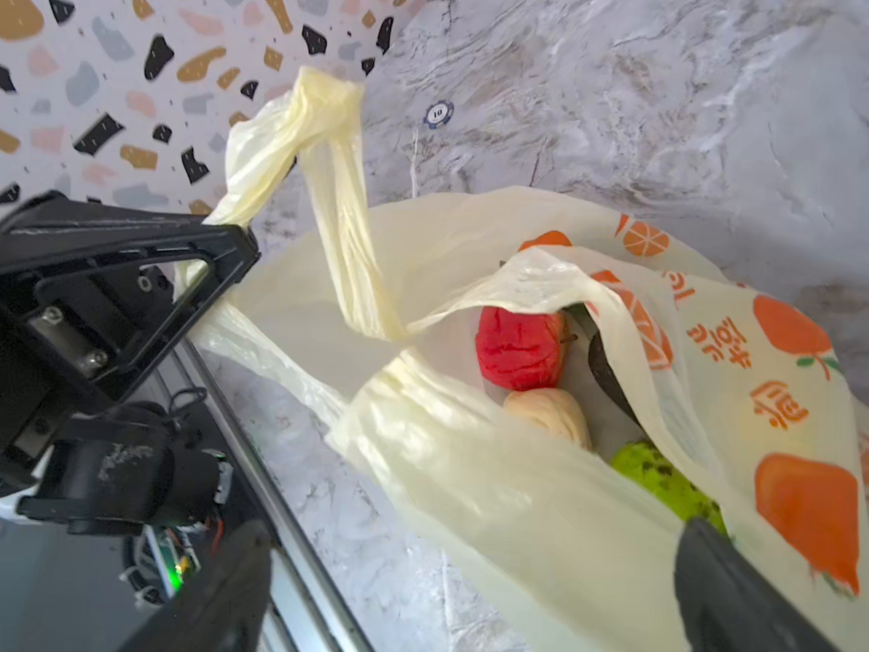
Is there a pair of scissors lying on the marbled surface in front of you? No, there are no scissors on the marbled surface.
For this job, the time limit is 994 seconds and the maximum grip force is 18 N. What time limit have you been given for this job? 994 seconds
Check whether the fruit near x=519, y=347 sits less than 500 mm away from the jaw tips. Yes.
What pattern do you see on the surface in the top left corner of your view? It has a terrazzo-like pattern of scattered black, tan, pink and grey chips on white.
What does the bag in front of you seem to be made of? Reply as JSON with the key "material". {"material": "plastic"}
